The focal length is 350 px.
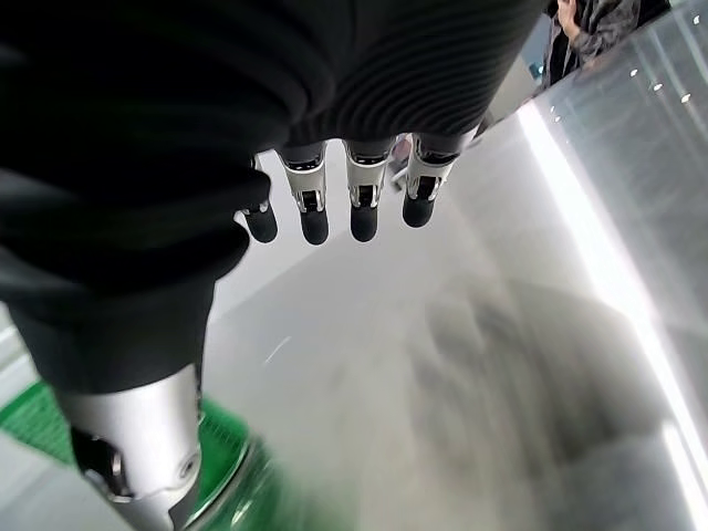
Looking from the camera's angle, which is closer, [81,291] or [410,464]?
[81,291]

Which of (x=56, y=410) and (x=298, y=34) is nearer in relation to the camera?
(x=298, y=34)

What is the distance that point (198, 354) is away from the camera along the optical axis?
6.7 cm

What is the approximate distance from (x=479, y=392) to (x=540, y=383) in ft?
0.071

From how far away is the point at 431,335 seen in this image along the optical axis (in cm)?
18.8

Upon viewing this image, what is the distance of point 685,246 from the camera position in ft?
0.429

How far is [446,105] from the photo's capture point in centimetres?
7.6

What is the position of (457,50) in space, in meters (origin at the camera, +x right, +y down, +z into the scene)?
(0.021, -0.040, 0.061)

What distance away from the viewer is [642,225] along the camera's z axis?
154mm

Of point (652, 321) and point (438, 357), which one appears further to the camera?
point (438, 357)

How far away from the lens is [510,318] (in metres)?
0.160

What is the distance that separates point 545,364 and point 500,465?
0.138 feet

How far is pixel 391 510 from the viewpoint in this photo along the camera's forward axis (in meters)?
0.120

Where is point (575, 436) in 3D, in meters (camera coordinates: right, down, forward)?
(0.071, 0.045, 0.103)

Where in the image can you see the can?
(227, 487)

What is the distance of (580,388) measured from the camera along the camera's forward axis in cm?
11.3

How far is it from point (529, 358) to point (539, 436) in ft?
0.111
